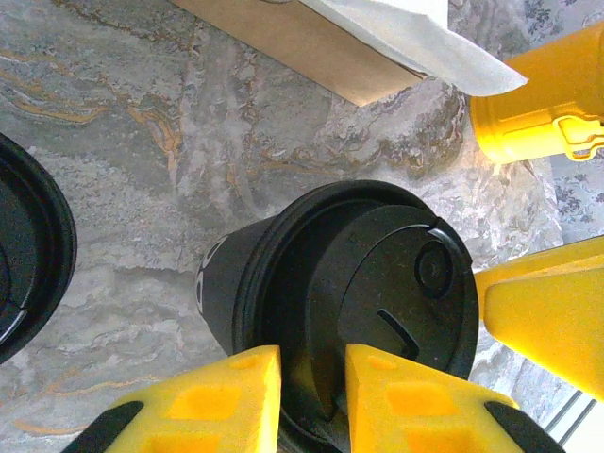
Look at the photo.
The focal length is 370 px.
> How far does the camera sit from the lid @ (396, 284)?
Roughly 108 mm
> Taking depth into account, what's the distance between the surface at (73, 226) and the lid @ (396, 284)?
Roughly 109 mm
> Depth check: which is nearer the camera, the surface at (73, 226) or the surface at (511, 220)?
The surface at (73, 226)
